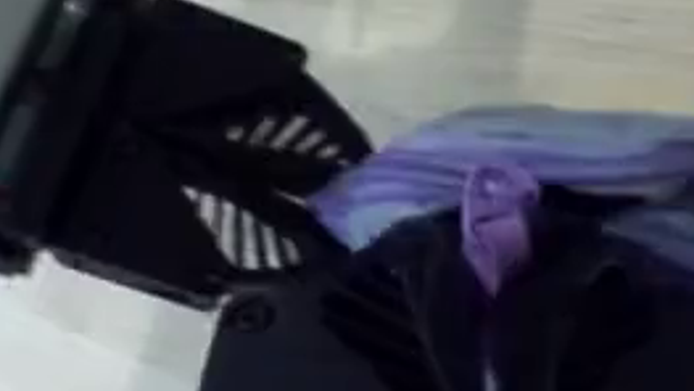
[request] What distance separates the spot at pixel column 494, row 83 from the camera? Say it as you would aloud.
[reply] fifteen inches
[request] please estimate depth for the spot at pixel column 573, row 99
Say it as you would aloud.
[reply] fourteen inches
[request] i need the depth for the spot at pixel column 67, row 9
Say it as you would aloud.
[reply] eleven inches
